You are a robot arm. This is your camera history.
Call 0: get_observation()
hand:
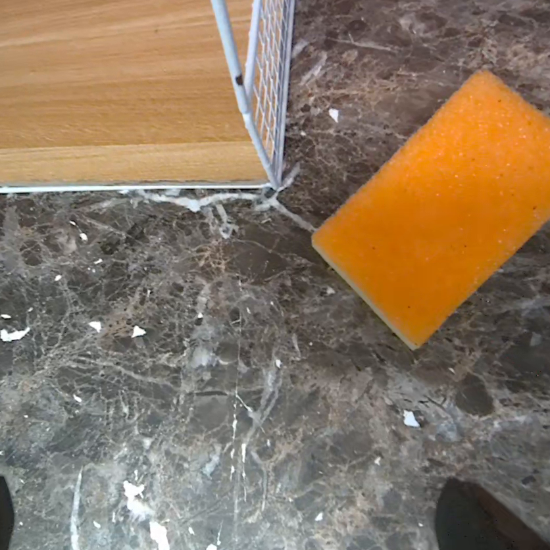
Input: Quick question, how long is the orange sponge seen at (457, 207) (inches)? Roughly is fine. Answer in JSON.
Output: {"result_in": 5}
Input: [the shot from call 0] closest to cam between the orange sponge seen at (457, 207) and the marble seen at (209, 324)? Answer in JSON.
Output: {"result": "orange sponge"}
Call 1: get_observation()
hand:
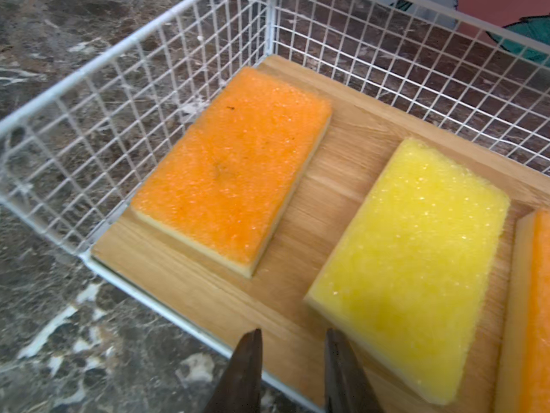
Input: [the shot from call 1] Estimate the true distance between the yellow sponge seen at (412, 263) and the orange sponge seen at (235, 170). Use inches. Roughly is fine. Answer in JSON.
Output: {"result_in": 4}
